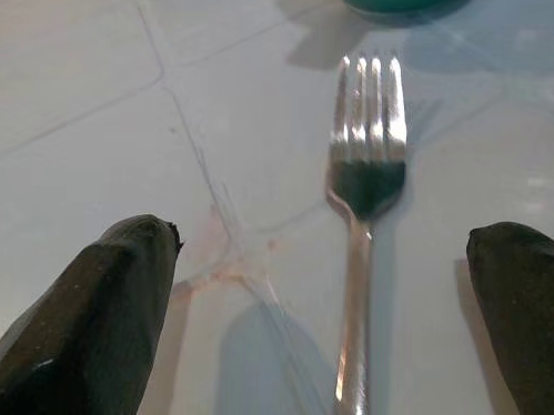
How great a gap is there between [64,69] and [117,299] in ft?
0.595

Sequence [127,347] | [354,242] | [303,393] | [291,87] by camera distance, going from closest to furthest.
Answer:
[127,347] → [303,393] → [354,242] → [291,87]

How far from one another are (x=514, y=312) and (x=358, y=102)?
90 millimetres

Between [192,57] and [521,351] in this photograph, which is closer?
[521,351]

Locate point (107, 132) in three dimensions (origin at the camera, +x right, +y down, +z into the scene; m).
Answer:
(-0.064, -0.029, 0.171)

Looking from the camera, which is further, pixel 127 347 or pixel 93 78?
pixel 93 78

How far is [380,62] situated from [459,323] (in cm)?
10.5

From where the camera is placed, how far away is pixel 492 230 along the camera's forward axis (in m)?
0.096

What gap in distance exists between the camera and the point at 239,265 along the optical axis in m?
0.119

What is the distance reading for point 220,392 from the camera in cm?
9.8

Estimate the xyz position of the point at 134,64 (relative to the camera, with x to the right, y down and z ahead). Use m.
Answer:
(-0.064, -0.064, 0.203)

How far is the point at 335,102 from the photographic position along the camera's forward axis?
6.16 inches

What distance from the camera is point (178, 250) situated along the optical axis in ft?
0.397

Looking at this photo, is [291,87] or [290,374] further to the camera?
[291,87]

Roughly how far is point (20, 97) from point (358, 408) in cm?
19.5

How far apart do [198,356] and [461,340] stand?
5.9 centimetres

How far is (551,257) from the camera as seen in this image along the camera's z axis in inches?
2.95

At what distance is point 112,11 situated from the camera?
0.822ft

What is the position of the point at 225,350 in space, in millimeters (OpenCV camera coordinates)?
(-12, 33, 104)

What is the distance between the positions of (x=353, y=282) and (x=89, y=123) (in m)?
0.126

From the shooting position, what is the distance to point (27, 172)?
164mm

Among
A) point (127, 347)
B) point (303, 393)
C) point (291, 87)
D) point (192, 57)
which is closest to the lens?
point (127, 347)

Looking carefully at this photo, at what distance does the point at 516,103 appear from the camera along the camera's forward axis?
14.1 cm
